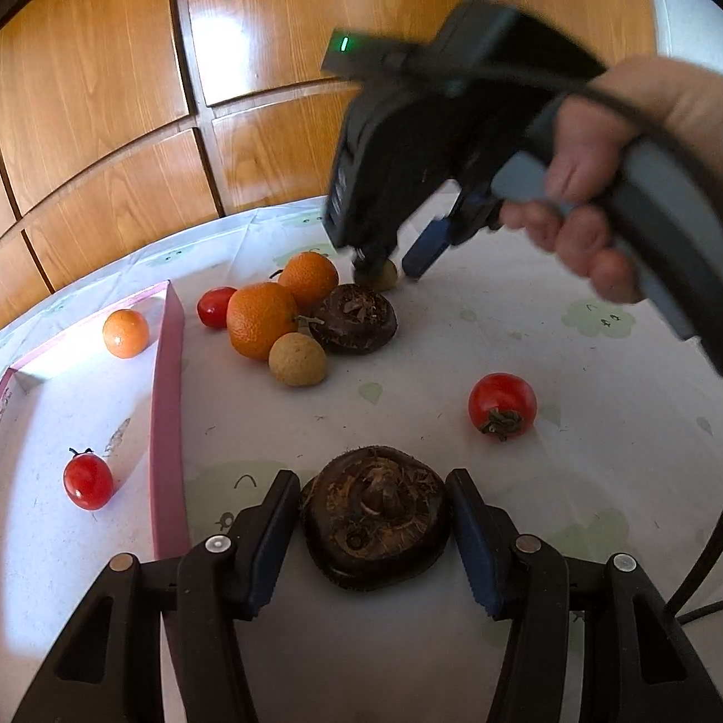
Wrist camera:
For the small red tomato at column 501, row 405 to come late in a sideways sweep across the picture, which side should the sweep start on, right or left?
left
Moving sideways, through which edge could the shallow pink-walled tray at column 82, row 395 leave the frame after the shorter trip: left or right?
left
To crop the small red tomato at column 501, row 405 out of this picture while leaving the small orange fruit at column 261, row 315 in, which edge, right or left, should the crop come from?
right
